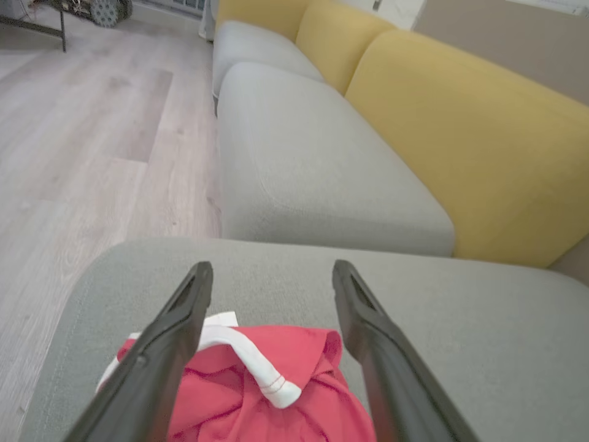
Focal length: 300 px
Query: What distance separates the surface at (119, 65) from the camera in meters? Number only.
Result: 1.77
Query: What distance separates the surface at (96, 51) from the camera in meters? Number only.
Result: 1.82
Query: What distance separates the surface at (62, 89) from the camera in meters? Number only.
Result: 1.35
